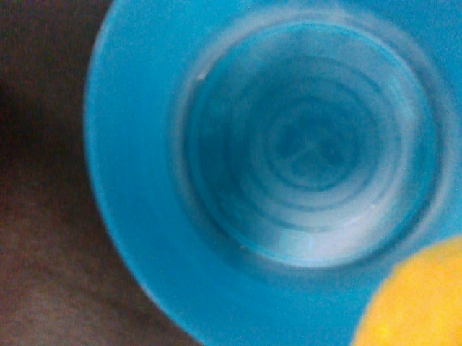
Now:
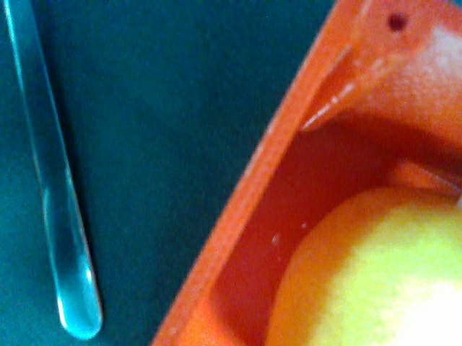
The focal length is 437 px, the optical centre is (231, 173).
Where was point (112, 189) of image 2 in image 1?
out of view
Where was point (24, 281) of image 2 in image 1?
out of view
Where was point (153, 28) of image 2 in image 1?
out of view
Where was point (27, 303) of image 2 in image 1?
out of view
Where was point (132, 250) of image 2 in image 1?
out of view
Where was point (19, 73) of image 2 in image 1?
out of view
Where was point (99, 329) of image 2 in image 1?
out of view
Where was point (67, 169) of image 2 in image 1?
out of view
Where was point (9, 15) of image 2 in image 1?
out of view
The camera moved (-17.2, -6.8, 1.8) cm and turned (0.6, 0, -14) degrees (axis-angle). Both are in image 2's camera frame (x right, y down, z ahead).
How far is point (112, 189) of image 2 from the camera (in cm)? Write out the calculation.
Match in image 1: out of view, so can't triangulate
Estimated depth ~ 13.7 cm
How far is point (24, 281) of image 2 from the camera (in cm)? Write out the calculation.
Match in image 1: out of view, so can't triangulate
Estimated depth ~ 13.8 cm
